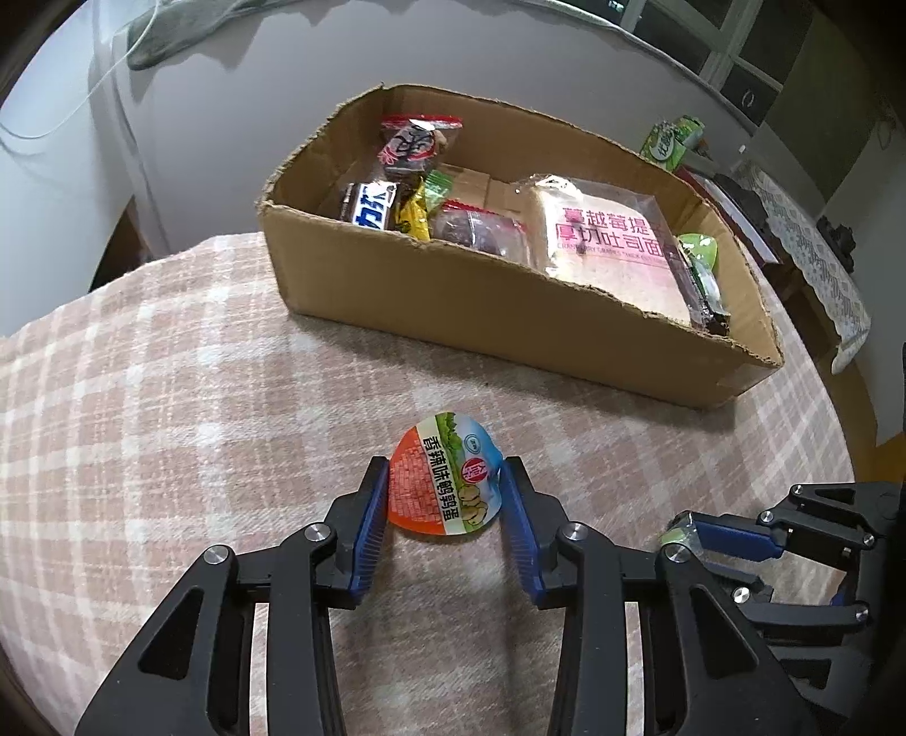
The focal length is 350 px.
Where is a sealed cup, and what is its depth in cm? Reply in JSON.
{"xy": [446, 476], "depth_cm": 10.6}
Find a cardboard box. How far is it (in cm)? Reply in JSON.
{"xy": [510, 323], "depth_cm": 13.0}
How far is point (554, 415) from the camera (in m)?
0.153
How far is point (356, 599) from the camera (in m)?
0.067
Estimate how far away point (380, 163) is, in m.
0.181
